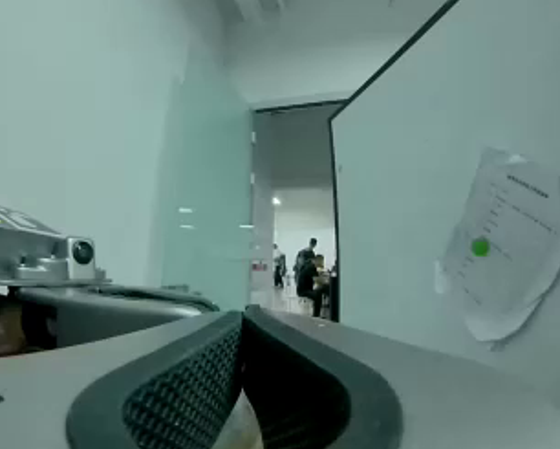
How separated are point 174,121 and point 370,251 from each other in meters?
1.165

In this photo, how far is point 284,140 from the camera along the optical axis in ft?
8.434

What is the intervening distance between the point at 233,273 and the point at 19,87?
1488mm

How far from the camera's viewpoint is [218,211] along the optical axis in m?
1.647

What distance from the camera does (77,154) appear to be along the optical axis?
839 millimetres

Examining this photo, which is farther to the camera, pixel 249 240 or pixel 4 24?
pixel 249 240

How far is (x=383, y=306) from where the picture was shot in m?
0.686

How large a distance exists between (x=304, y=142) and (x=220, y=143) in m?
1.183

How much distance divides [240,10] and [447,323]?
2546 mm

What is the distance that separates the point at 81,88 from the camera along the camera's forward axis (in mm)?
809

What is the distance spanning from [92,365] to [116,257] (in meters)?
1.184

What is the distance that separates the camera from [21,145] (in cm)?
62.5

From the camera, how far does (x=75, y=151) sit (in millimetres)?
830

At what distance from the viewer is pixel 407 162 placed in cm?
60.8

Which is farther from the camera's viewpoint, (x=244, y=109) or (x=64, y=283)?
(x=244, y=109)

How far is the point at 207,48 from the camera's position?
176.1cm

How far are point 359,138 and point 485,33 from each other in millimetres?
444

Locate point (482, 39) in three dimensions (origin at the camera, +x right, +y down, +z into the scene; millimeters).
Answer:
(383, -311, 381)

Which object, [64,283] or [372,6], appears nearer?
[64,283]

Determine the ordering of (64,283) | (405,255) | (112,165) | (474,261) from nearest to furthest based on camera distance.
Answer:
1. (64,283)
2. (474,261)
3. (405,255)
4. (112,165)

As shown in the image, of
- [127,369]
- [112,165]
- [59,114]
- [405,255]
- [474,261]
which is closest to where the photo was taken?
[127,369]

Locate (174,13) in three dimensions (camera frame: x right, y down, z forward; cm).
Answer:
(-64.3, -130.9, 133.1)

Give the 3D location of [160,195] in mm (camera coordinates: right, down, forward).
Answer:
(-595, -133, 1290)
